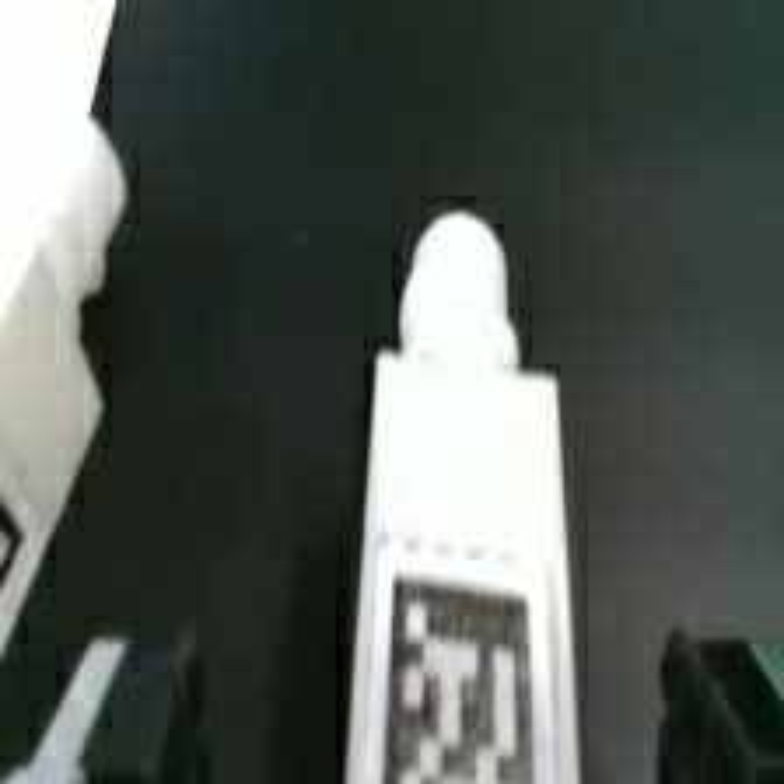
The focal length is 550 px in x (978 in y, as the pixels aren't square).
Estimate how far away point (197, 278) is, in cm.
13.6
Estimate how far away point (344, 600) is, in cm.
10.9
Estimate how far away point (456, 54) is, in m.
0.168
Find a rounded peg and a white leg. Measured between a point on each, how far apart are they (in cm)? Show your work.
Rounded peg: pixel (460, 288), depth: about 10.5 cm
White leg: pixel (463, 526), depth: about 8.1 cm
Gap across the image: about 2.2 cm
Depth gap = 10.5 - 8.1 = 2.4 cm
Straight-line distance = sqrt(gap across the image^2 + depth gap^2) = sqrt(2.2^2 + 2.4^2) = 3.3 cm
